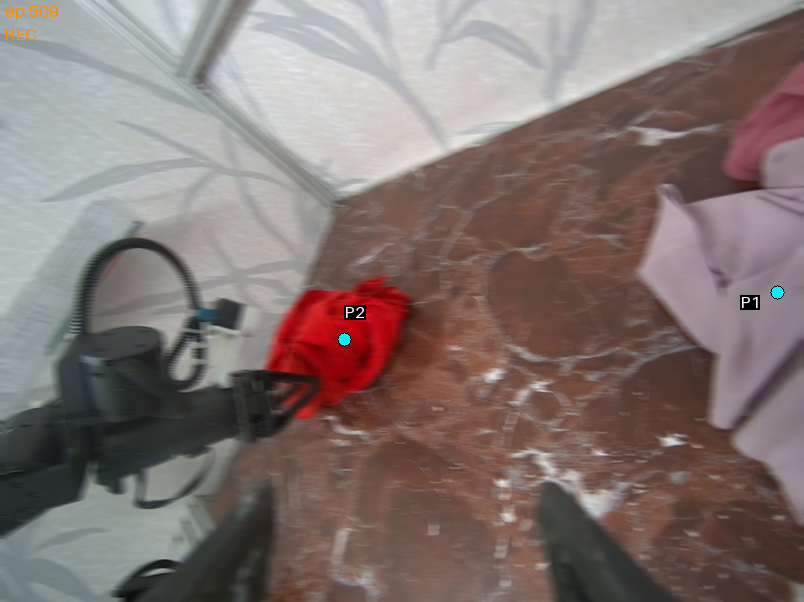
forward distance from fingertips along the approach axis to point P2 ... 330 millimeters
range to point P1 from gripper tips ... 246 millimeters
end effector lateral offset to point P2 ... Left 73 millimeters
